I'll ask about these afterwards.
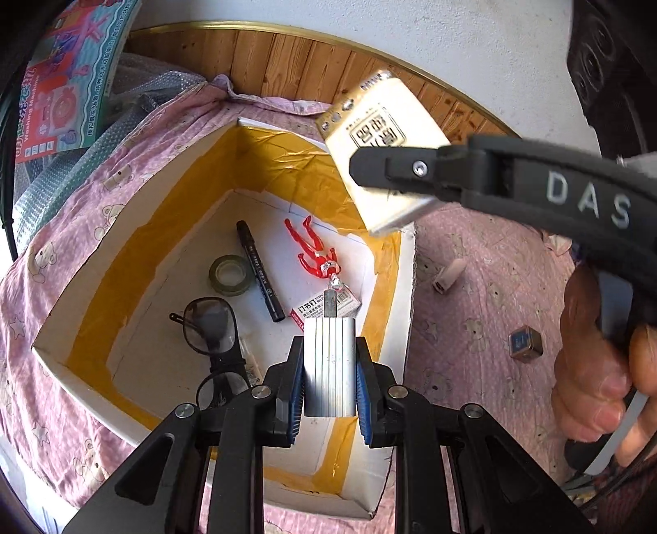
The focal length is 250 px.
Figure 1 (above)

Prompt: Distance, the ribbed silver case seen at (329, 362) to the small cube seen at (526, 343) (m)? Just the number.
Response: 0.399

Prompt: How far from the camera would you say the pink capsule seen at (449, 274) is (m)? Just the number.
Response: 0.342

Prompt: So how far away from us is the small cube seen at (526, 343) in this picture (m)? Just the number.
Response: 0.313

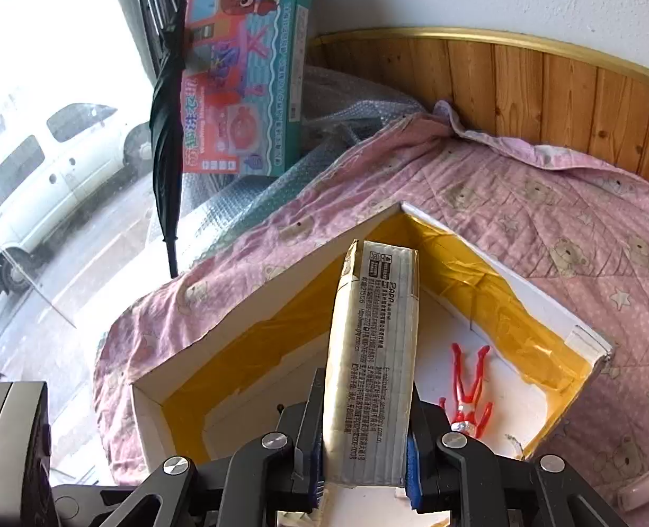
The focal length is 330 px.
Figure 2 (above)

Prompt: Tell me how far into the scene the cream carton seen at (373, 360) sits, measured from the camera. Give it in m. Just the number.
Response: 0.086

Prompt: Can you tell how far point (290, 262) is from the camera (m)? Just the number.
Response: 0.433

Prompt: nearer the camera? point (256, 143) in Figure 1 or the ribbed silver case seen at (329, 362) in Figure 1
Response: ribbed silver case seen at (329, 362) in Figure 1

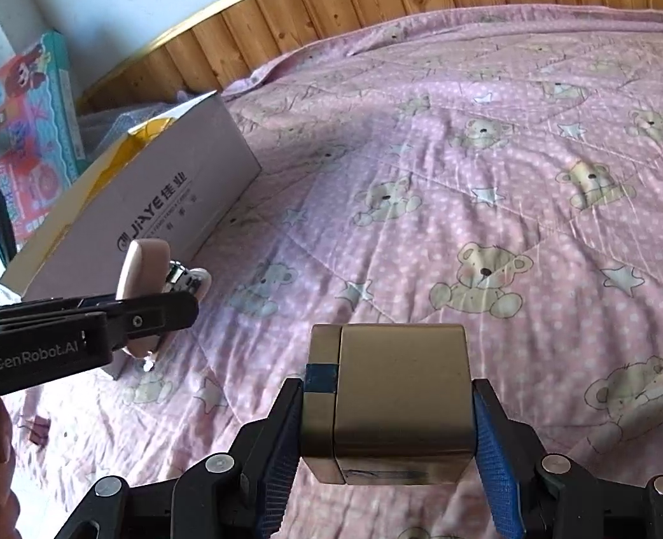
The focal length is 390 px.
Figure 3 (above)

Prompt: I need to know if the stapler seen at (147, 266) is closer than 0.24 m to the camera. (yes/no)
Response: yes

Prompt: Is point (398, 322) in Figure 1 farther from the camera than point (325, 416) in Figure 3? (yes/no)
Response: yes

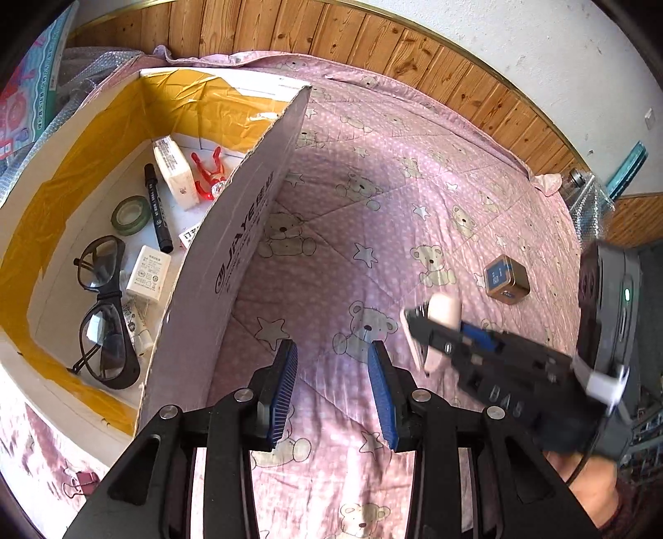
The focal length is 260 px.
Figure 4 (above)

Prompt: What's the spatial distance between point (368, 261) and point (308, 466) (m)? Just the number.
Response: 0.204

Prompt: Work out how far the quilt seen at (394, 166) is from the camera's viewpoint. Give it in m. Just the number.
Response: 0.361

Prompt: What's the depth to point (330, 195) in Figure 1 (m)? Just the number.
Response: 0.306

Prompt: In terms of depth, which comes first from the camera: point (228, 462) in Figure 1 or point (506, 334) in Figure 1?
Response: point (228, 462) in Figure 1

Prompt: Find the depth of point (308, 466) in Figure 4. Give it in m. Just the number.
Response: 0.163

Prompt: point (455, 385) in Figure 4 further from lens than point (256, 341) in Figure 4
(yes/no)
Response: yes

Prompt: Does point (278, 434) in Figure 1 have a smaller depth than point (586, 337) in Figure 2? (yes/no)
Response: yes

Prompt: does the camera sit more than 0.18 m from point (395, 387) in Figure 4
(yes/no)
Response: no

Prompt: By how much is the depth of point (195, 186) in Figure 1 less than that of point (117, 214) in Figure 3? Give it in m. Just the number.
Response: 0.094

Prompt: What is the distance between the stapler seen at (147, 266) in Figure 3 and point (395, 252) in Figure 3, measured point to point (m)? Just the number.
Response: 0.176

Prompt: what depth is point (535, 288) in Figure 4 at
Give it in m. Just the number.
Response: 0.355

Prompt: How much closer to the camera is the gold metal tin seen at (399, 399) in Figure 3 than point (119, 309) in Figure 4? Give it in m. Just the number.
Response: 0.048

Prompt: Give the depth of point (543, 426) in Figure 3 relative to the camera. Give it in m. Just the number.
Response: 0.159

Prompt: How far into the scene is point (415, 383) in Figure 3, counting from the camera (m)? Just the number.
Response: 0.106

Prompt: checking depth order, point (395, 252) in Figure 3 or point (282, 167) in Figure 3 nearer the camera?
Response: point (395, 252) in Figure 3

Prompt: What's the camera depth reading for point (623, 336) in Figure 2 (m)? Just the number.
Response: 0.236

